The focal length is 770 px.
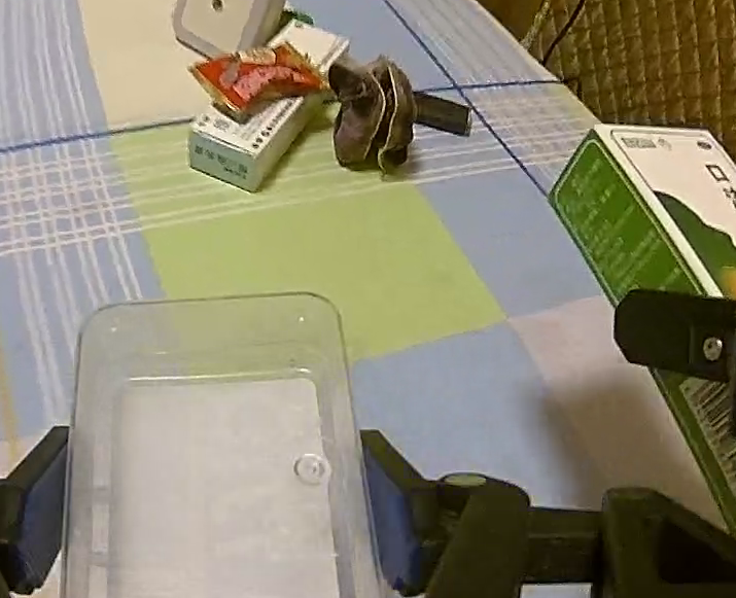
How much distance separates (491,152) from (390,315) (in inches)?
6.01

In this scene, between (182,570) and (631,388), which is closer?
(182,570)

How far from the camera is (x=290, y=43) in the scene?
1.437 feet

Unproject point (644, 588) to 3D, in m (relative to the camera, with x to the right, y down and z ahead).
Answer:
(0.032, 0.031, 0.076)

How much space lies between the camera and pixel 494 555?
0.279ft

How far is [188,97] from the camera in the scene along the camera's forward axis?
0.428 m

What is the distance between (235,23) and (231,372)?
1.141 feet

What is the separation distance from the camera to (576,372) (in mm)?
356

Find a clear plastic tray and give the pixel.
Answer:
(214,430)

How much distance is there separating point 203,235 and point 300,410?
240 millimetres

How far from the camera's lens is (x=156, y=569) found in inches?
4.46

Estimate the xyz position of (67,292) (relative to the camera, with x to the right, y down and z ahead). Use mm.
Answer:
(-132, -2, 321)

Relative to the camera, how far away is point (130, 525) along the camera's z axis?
0.117 metres

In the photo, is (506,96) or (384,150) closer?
(384,150)

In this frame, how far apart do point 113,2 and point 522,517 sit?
1.608 feet

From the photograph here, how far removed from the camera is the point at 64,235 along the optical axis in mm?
342

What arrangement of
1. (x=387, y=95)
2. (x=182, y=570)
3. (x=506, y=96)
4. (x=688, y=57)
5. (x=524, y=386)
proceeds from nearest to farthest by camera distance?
(x=182, y=570) → (x=524, y=386) → (x=387, y=95) → (x=506, y=96) → (x=688, y=57)

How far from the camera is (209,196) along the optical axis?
380 millimetres
